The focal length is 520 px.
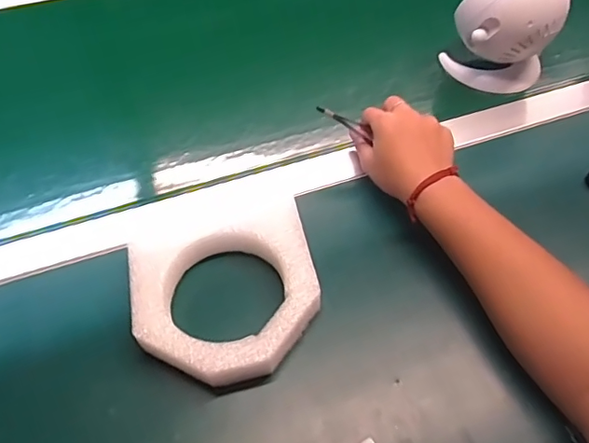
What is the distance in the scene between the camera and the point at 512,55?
1.803ft

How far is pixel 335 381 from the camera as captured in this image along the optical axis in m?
0.415

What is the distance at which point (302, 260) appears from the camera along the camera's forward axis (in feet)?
1.406

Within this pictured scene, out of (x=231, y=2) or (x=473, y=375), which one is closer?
(x=473, y=375)

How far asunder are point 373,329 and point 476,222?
0.125 meters

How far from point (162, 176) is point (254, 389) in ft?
0.772

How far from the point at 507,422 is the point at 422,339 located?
8.6cm

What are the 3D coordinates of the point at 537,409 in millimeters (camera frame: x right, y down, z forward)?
(184, 143, 389)

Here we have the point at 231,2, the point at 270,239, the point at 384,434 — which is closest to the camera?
the point at 384,434

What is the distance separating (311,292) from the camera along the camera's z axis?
16.29 inches

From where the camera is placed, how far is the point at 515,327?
1.304ft

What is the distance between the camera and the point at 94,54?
77.1 centimetres

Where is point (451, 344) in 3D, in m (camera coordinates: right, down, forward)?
(0.128, 0.100, 0.421)

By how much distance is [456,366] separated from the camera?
411mm

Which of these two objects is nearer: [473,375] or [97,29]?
[473,375]

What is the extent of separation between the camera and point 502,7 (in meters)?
0.519

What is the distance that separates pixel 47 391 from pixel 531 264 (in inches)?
15.52

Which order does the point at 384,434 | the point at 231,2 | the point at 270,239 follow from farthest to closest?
the point at 231,2
the point at 270,239
the point at 384,434

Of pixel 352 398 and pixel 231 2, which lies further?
pixel 231 2

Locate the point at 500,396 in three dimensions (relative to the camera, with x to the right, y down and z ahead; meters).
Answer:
(0.159, 0.135, 0.395)

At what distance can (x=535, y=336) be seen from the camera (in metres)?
0.385

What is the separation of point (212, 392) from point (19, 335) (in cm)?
17.1

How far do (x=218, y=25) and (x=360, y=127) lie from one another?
14.73 inches
